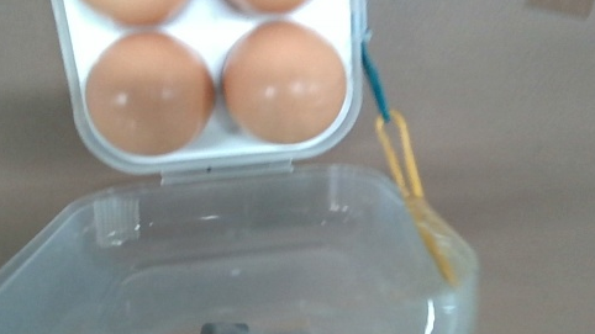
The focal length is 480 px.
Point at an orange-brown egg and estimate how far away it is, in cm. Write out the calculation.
Position in the image: (283, 80)
Edges: (229, 55), (340, 111)
Apparent size = √((340 - 229)² + (111 - 55)²) = 124 px
Real size ≈ 4.1 cm
Distance = focal length · real size / apparent size = 480 · 4.1 / 124 = 15.9 cm
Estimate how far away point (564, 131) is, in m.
0.22
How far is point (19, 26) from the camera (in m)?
0.19
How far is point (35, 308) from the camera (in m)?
0.14
